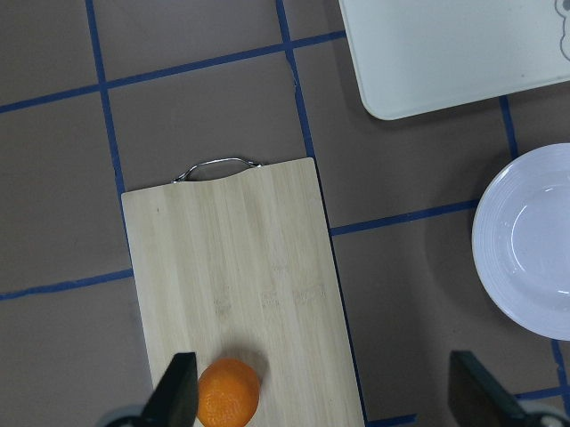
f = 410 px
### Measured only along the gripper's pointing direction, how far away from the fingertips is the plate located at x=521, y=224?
12.9 inches or so.

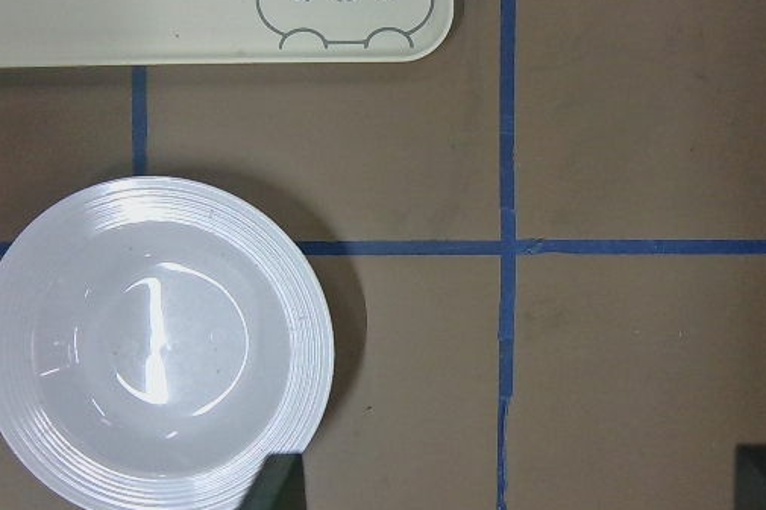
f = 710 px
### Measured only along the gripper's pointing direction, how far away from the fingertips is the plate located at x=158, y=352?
11.9 inches or so.

